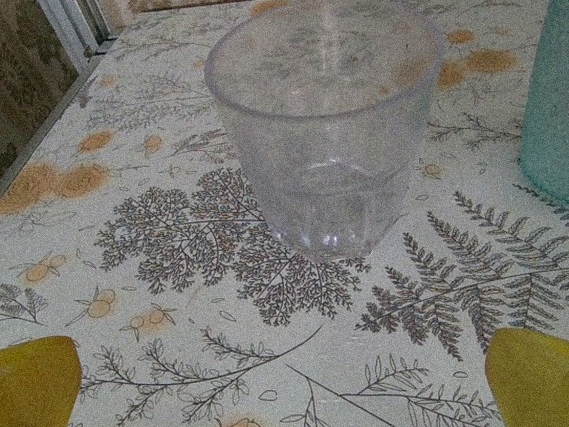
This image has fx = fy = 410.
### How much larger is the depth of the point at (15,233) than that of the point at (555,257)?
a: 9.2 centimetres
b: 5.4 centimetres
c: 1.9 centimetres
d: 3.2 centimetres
b

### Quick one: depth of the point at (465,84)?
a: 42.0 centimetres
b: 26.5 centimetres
b

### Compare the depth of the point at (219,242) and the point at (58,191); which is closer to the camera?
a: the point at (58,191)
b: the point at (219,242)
b

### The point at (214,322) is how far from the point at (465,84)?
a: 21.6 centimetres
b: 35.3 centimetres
a

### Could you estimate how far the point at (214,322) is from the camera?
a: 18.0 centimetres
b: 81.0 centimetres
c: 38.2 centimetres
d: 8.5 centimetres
a

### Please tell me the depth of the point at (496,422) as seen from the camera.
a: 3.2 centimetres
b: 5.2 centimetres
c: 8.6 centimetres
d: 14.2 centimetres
d

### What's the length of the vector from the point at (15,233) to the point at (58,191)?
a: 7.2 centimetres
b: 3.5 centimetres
b

